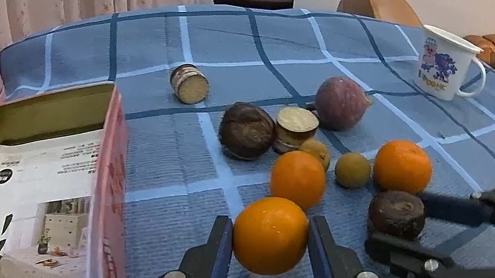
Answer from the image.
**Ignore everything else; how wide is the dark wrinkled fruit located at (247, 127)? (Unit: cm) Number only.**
4.2

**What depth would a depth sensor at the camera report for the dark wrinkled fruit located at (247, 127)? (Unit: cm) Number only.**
20.9

